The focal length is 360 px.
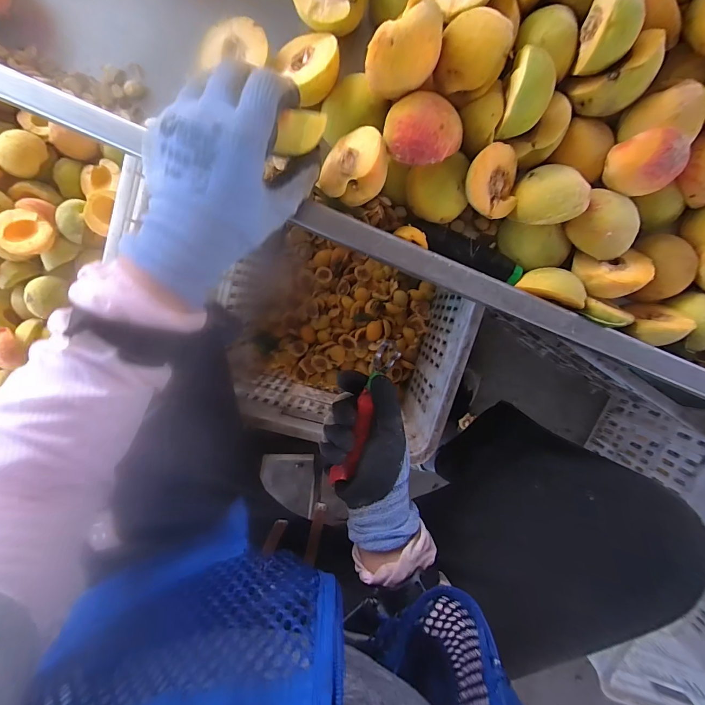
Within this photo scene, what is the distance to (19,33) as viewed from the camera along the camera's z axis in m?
0.313

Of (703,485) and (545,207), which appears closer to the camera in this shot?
(545,207)

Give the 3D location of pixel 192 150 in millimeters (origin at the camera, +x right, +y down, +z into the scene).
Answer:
(-92, -117, 207)

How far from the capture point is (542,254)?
1.003 feet

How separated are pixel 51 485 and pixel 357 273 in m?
0.566

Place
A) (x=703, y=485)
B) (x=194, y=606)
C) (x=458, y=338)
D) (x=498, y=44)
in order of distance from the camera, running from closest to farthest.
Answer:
(x=194, y=606) → (x=498, y=44) → (x=458, y=338) → (x=703, y=485)

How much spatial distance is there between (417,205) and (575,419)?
28.58 inches

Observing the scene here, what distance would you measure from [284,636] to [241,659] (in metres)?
0.021

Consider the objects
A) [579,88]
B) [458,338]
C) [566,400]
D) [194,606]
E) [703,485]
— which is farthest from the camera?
[566,400]

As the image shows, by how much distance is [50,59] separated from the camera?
12.28 inches

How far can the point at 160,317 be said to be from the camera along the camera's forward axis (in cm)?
22.6

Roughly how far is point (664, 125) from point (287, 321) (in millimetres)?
583

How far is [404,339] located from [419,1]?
1.678 feet

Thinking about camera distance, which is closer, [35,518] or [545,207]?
[35,518]

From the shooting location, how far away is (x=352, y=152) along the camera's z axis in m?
0.286

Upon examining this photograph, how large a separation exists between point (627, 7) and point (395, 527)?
417 millimetres

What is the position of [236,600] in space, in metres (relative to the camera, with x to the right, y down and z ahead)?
(-0.065, 0.140, 0.202)

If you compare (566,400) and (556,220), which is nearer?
(556,220)

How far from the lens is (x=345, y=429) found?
32.6 centimetres

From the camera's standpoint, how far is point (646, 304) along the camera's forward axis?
352 mm

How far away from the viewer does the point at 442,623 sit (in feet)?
0.901

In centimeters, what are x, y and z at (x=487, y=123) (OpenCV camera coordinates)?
(10.4, -17.5, 27.4)

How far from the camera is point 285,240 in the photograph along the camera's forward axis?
70.4 centimetres
